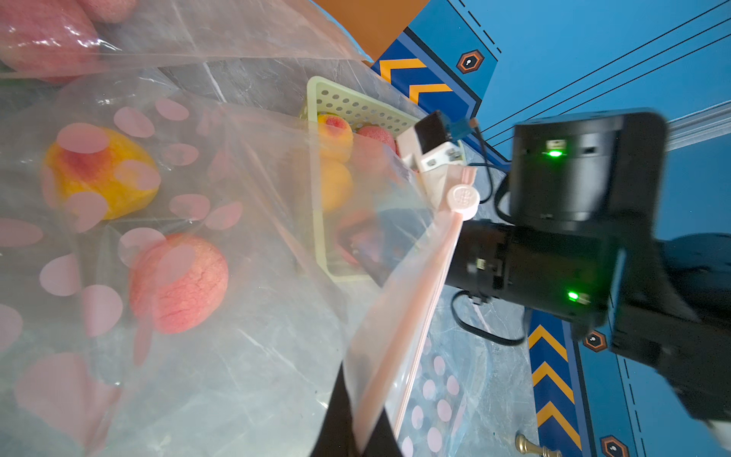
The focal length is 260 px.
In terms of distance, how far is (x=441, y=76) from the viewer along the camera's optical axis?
0.509m

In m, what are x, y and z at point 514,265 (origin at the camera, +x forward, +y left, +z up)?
(0.177, -0.109, -0.027)

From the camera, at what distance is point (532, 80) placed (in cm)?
50.0

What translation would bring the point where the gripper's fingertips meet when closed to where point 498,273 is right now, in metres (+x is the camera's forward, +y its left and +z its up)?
(0.088, -0.101, 0.017)

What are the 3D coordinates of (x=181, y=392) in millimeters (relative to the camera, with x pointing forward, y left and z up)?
(224, 154, -138)

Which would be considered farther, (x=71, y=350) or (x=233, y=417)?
(x=233, y=417)

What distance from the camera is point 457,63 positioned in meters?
0.482

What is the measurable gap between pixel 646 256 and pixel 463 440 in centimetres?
43.1

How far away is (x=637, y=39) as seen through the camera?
0.419 meters

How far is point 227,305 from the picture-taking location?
25.8 centimetres

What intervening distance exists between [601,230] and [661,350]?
0.058 m

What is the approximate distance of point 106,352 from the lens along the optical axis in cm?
20.2

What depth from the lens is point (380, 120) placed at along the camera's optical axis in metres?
0.364

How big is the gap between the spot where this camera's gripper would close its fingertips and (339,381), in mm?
17

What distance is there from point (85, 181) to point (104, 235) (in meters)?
0.043

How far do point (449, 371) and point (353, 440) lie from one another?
44.3 cm

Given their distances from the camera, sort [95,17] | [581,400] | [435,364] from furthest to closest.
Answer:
[581,400], [435,364], [95,17]

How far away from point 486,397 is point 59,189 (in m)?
0.643

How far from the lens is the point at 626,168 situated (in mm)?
130

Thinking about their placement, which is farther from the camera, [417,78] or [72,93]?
[417,78]

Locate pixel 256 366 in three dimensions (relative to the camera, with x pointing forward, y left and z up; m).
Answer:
(0.263, 0.104, -0.137)

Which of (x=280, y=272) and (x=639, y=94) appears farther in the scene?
(x=639, y=94)

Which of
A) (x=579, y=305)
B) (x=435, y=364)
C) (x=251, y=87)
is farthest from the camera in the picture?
(x=435, y=364)

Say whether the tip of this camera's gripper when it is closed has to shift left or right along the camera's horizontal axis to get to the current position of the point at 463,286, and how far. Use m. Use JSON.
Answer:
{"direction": "right", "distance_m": 0.084}

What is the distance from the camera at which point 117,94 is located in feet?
0.781

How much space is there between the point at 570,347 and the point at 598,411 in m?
0.122

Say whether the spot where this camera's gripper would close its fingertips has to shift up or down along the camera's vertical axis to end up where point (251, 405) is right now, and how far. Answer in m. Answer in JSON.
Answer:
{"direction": "down", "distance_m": 0.118}
